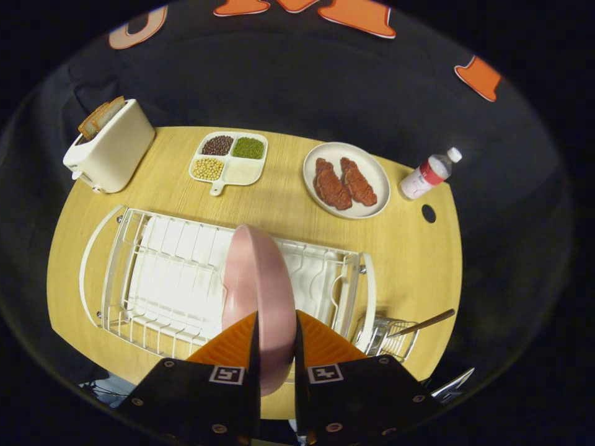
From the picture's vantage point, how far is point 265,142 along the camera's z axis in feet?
1.353

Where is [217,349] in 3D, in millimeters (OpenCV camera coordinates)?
(-40, 77, 81)

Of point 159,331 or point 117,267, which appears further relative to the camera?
point 117,267

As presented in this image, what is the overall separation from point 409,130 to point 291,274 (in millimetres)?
490

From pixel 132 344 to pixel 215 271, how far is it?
0.237 metres

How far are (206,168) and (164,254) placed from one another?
0.690 feet

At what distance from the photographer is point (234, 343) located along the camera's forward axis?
0.294ft

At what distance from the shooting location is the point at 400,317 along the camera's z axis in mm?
333

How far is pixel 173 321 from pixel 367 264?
1.069 feet

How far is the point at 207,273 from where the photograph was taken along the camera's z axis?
30.0 centimetres

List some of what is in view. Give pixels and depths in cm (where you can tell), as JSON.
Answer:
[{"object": "white wire dish rack", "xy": [169, 279]}, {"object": "small wire basket", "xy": [386, 337]}, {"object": "spoon", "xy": [423, 323], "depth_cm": 21.8}, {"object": "white toaster", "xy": [110, 148]}, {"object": "pink plate", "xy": [259, 285]}, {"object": "round wooden table", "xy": [417, 266], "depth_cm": 38.0}]

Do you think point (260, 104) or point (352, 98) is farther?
point (260, 104)

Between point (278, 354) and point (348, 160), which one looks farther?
point (348, 160)

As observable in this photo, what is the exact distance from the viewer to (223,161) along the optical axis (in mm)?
378

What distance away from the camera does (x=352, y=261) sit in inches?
12.67

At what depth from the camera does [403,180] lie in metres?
0.429

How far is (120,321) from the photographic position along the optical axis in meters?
0.218

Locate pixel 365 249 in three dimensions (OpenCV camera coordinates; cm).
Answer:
(13.3, 5.8, 37.3)
